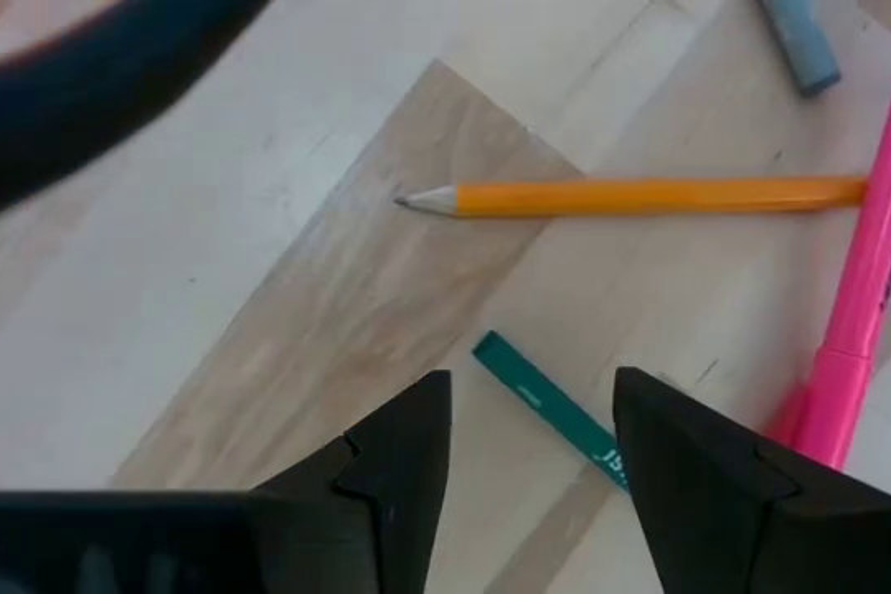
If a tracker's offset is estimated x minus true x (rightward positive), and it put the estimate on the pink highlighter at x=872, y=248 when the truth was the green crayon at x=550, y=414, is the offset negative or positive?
positive
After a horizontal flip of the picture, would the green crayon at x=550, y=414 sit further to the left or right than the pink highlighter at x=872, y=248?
right
